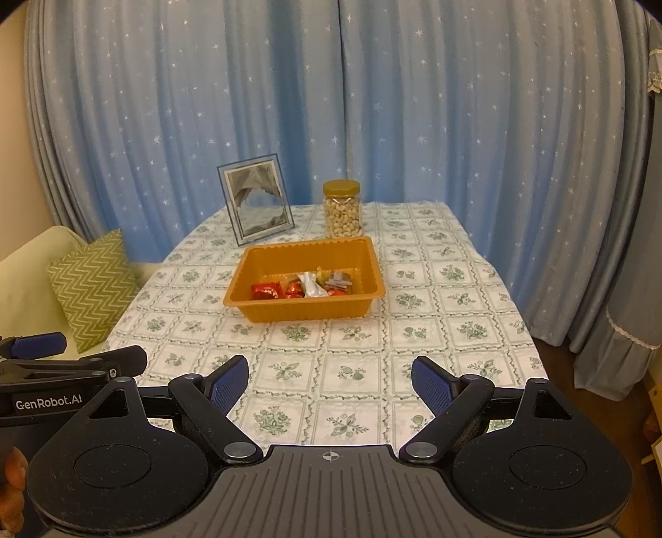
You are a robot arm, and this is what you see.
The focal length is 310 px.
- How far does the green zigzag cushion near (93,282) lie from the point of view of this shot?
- around 93.3 cm
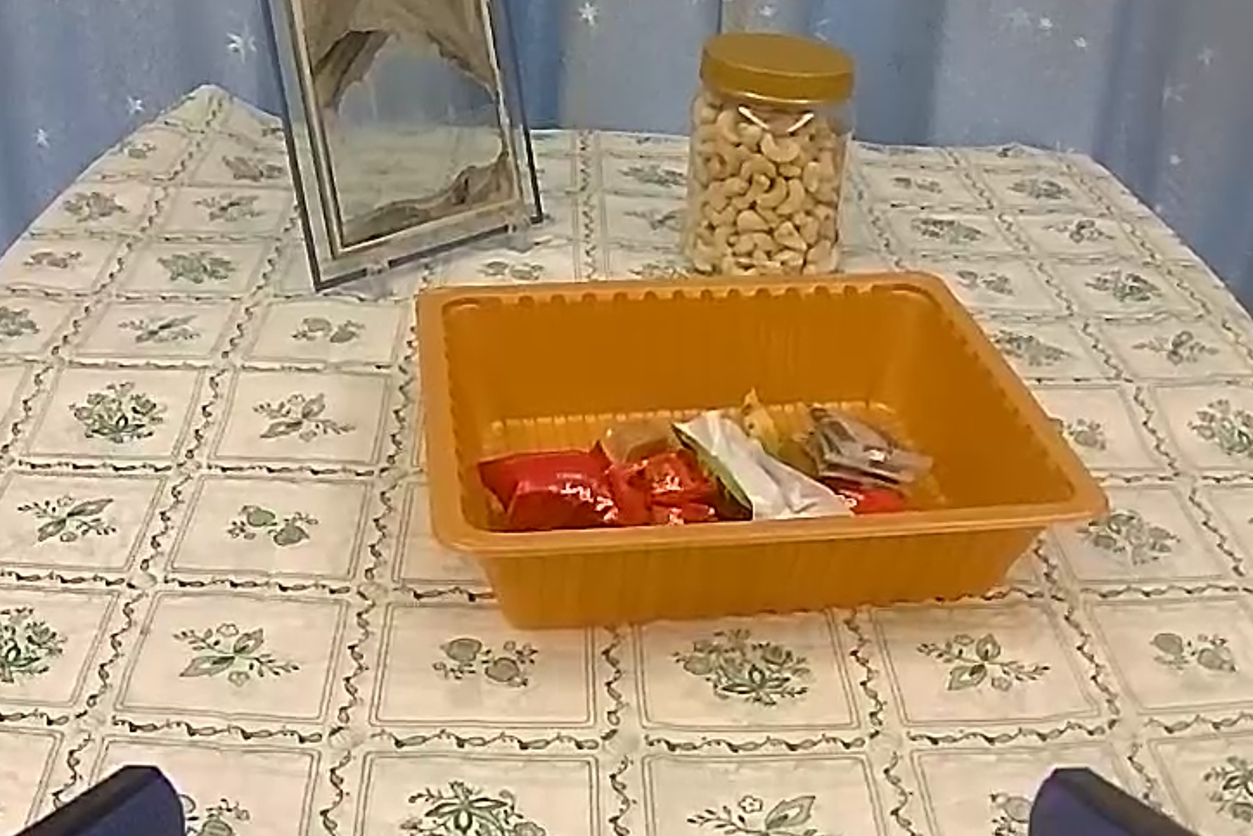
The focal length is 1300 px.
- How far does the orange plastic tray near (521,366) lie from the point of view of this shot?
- around 63.5 cm
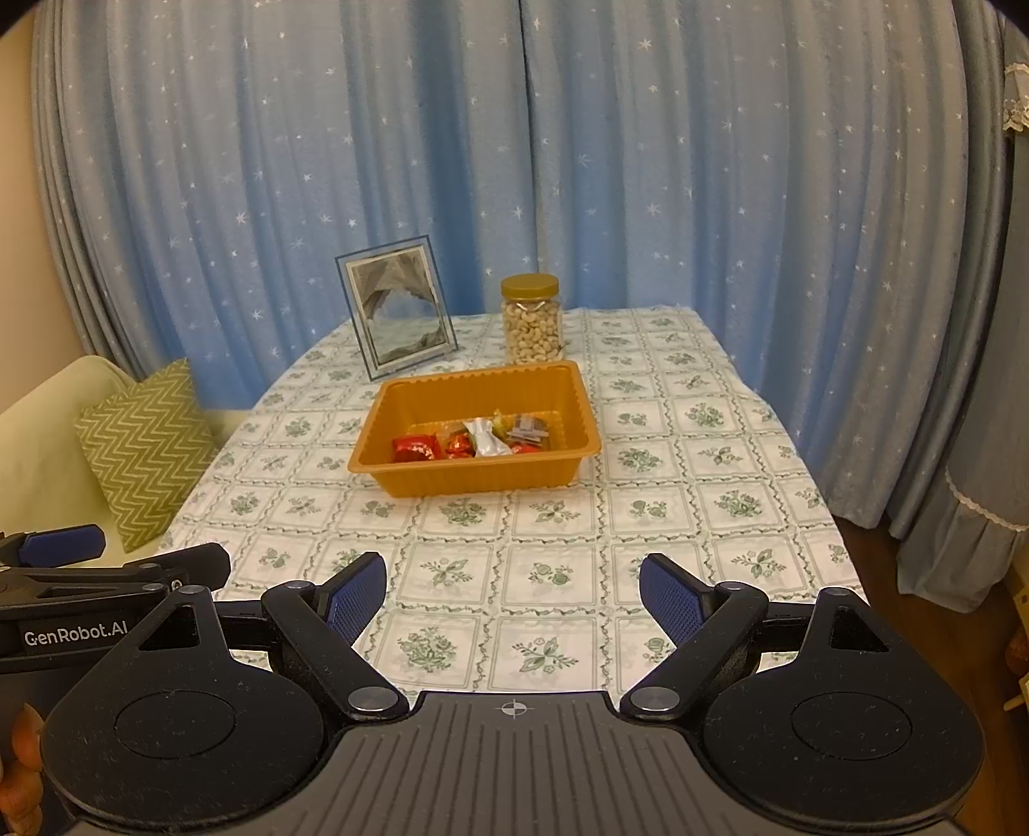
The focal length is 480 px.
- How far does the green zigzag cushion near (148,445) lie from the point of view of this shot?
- around 93.7 cm
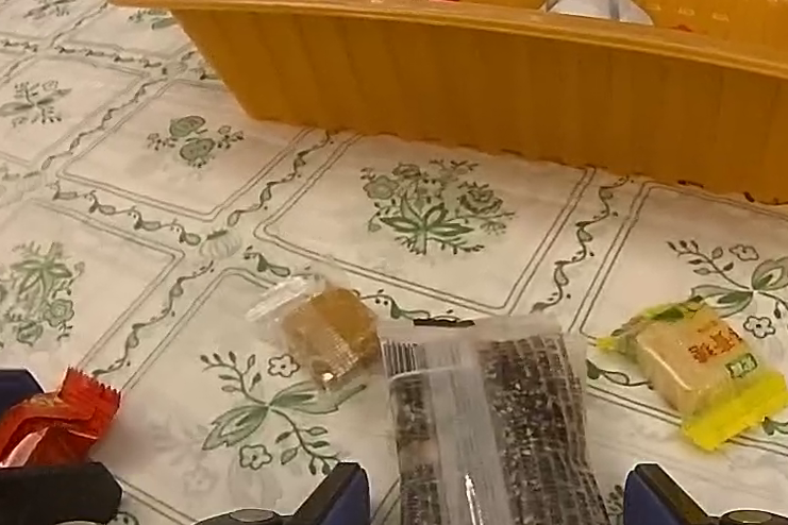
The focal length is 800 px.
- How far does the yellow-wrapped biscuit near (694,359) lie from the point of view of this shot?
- around 18.1 cm
